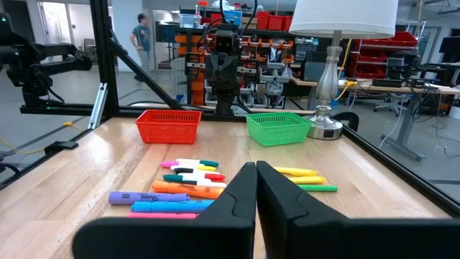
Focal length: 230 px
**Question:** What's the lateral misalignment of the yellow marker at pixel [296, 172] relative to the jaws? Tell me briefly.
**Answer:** 11.7 centimetres to the right.

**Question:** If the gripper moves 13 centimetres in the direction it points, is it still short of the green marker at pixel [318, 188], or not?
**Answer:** yes

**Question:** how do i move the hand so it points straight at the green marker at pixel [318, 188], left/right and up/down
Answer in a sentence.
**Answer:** I'd say 14.3 centimetres to the right and 18.1 centimetres down.

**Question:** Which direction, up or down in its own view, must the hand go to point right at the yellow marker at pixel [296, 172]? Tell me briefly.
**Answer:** Looks like down.

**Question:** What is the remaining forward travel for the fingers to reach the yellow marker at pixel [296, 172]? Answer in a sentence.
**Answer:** I'd say 30.2 centimetres.

